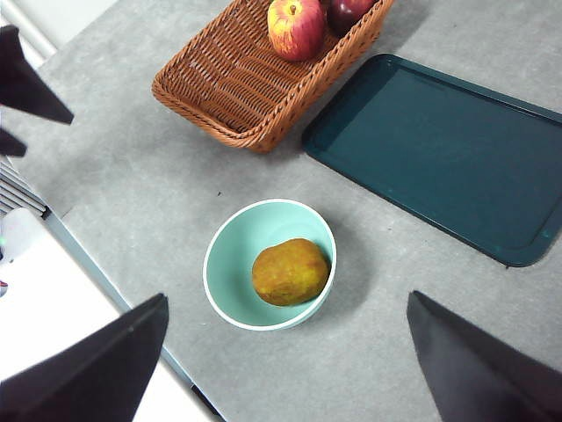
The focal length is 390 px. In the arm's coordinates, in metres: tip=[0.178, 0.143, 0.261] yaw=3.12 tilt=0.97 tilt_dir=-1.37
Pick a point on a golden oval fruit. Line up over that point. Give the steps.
Golden oval fruit: pixel (291, 272)
Going straight down, the gripper lands at: (376, 403)
Offset right in the picture ≈ -0.055 m
Offset up in the picture ≈ 0.096 m
Picture right, in the arm's axes = (cos(yaw), sin(yaw)) = (cos(3.12), sin(3.12)) = (-1.000, 0.022)
Picture up, in the arm's axes = (-sin(yaw), cos(yaw)) = (-0.022, -1.000)
Move = offset right × picture right + offset up × picture up = -0.055 × (-1.000, 0.022) + 0.096 × (-0.022, -1.000) = (0.053, -0.097) m
New position = tip + move = (0.178, 0.143) + (0.053, -0.097) = (0.231, 0.046) m
Length of the move = √(0.053² + (-0.097)²) = 0.111 m
Lined up before moving (within 0.02 m)? 0.111 ≥ 0.02, so no
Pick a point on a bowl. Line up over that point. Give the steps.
Bowl: pixel (229, 263)
Going straight down, the gripper lands at: (376, 403)
Offset right in the picture ≈ -0.125 m
Offset up in the picture ≈ 0.122 m
Picture right, in the arm's axes = (cos(yaw), sin(yaw)) = (cos(3.12), sin(3.12)) = (-1.000, 0.022)
Picture up, in the arm's axes = (-sin(yaw), cos(yaw)) = (-0.022, -1.000)
Move = offset right × picture right + offset up × picture up = -0.125 × (-1.000, 0.022) + 0.122 × (-0.022, -1.000) = (0.122, -0.125) m
New position = tip + move = (0.178, 0.143) + (0.122, -0.125) = (0.300, 0.018) m
Length of the move = √(0.122² + (-0.125)²) = 0.175 m
Lined up before moving (within 0.02 m)? 0.175 ≥ 0.02, so no
